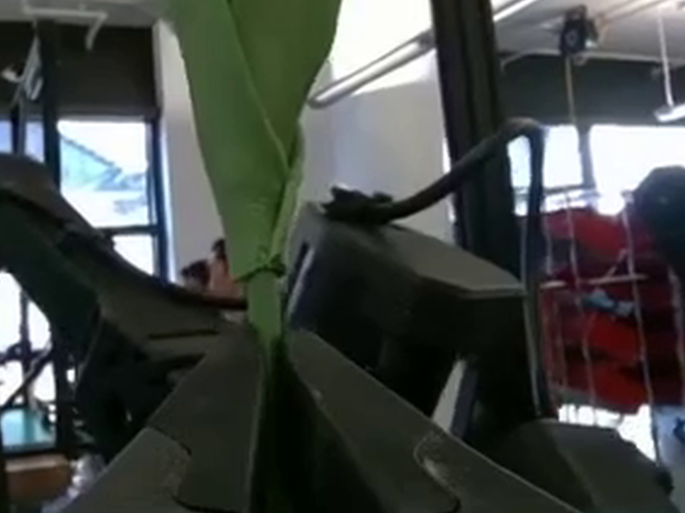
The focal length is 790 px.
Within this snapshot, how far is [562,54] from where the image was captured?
5415mm

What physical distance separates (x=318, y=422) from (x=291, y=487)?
0.017 metres

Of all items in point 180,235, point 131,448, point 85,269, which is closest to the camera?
point 131,448

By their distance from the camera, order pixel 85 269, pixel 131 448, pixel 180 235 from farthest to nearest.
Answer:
pixel 180 235 → pixel 85 269 → pixel 131 448

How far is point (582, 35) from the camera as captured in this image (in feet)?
17.556

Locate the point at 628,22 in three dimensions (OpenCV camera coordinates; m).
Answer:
(1.723, -1.446, 5.172)

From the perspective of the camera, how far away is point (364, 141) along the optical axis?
4794 millimetres

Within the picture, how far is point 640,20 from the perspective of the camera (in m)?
5.119

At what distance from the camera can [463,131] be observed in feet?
1.909

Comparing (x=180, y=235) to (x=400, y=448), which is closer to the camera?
(x=400, y=448)

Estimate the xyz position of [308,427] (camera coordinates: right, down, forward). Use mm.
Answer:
(-4, 18, 85)

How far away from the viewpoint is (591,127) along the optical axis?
5336mm

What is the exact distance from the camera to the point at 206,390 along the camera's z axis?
8.4 cm

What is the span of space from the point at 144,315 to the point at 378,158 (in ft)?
14.700

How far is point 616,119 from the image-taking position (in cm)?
544.8

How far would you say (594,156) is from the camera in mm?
5280

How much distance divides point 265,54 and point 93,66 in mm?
4814

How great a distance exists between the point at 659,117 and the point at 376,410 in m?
5.837

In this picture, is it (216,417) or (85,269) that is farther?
(85,269)

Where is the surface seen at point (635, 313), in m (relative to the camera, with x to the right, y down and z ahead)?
(1.608, 0.317, 4.784)

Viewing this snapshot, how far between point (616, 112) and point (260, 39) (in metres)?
5.711

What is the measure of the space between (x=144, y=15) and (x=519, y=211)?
14.339 ft
